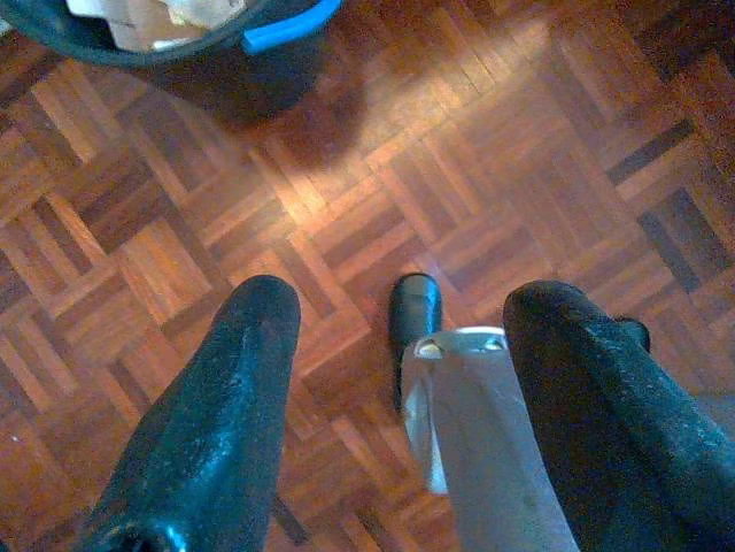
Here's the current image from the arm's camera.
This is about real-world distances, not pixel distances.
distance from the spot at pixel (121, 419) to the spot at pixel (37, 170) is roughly 39.0 cm
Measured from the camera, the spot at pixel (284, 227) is 66.4 cm away.
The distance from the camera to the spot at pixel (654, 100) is 61.9 cm.
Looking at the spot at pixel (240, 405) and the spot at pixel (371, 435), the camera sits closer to the spot at pixel (240, 405).
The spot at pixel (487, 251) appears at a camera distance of 64.9 cm.
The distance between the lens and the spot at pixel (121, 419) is 70.1 cm.
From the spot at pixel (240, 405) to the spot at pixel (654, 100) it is 73.1 cm.
